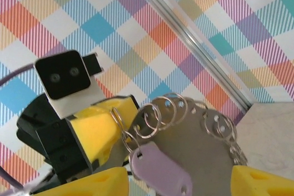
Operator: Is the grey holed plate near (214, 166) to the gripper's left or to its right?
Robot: right
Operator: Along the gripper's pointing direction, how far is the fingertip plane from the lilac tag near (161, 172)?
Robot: 3.4 cm
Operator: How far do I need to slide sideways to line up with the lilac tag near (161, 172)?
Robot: 1.0 cm left
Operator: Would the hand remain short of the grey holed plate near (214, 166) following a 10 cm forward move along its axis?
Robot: no
